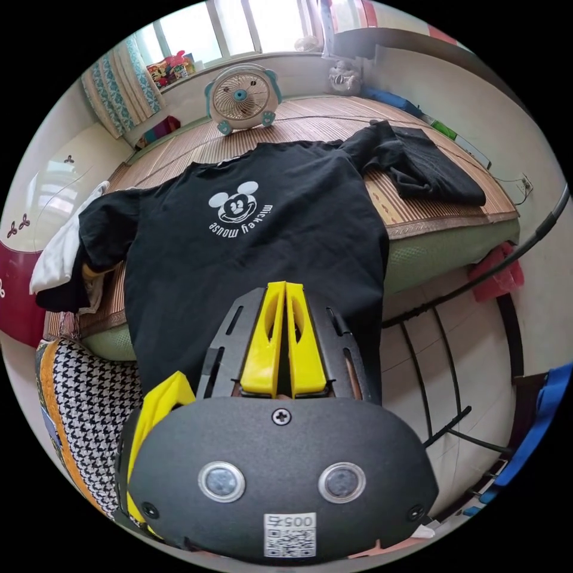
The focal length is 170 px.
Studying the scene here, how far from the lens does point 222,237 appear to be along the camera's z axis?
35.0 centimetres

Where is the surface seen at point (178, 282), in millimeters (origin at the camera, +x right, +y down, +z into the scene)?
(-245, -16, 321)

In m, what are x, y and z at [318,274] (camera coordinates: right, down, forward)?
(0.051, -0.026, 0.286)

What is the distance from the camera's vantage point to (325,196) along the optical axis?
1.111 feet

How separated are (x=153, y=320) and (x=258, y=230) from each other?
305 mm

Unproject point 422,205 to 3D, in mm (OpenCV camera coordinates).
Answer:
(351, -221, 321)

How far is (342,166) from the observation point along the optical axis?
0.342 m

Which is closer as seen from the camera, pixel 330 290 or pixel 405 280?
pixel 330 290

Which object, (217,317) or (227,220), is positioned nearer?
(217,317)

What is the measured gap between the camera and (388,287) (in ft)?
1.181

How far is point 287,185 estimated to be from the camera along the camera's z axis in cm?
37.5

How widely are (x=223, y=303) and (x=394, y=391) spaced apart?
93.5 centimetres

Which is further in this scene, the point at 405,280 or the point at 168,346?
the point at 405,280

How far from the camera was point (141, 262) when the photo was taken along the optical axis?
34.4 cm

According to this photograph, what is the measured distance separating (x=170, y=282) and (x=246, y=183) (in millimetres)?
325

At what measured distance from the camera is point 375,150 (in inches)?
13.92

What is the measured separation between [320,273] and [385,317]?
2.483 ft

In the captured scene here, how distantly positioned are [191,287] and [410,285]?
20.58 inches

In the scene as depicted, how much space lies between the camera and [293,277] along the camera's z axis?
0.956ft

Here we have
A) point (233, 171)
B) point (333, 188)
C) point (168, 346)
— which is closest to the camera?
point (168, 346)

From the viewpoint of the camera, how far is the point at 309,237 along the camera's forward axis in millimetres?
316

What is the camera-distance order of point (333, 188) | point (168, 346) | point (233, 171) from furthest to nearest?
point (233, 171) > point (333, 188) > point (168, 346)

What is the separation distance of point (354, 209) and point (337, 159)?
17.7 cm
